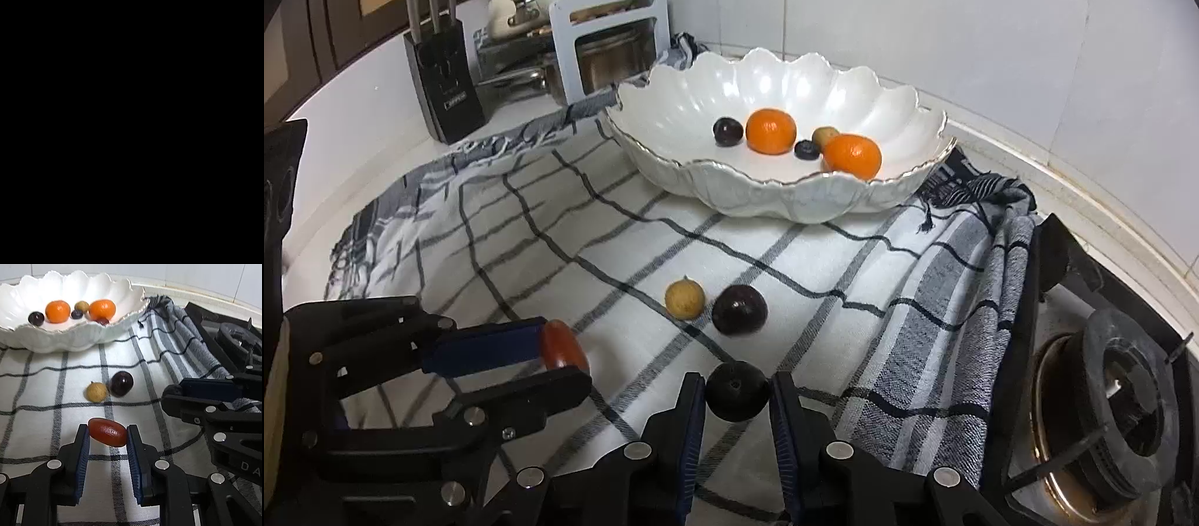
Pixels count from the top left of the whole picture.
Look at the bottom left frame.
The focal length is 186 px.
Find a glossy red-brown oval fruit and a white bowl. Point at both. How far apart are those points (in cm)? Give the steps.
Glossy red-brown oval fruit: at (108, 432), depth ≈ 11.5 cm
White bowl: at (61, 334), depth ≈ 19.1 cm
Gap across the image ≈ 9.7 cm
Depth gap = 19.1 - 11.5 = 7.6 cm
Total distance = √(gap across the image² + depth gap²) = √(9.7² + 7.6²) = 12.3 cm
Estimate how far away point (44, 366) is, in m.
0.237
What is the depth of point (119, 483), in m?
0.142
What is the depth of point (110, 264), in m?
0.382
